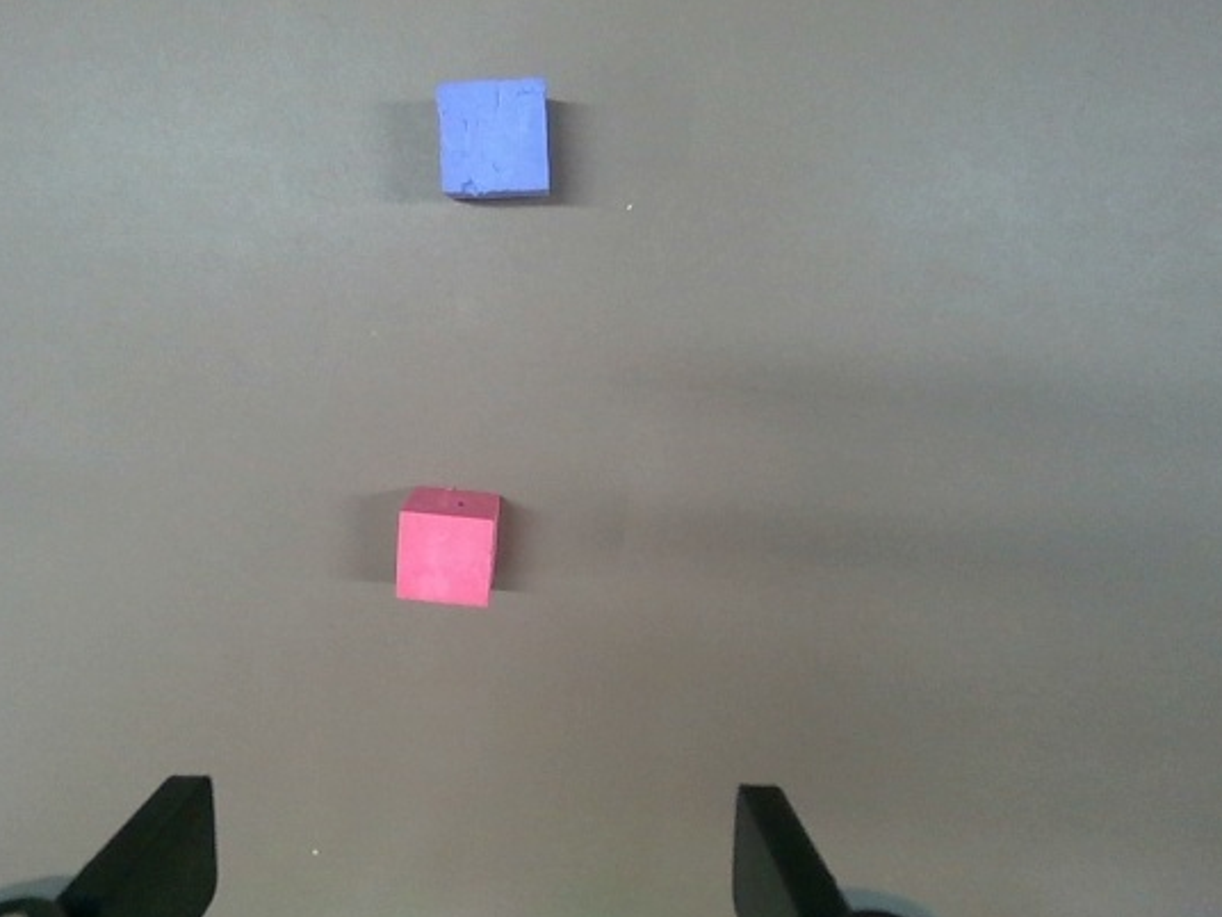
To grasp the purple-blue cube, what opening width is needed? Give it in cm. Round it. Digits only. 6
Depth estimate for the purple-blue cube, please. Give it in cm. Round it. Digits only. 49
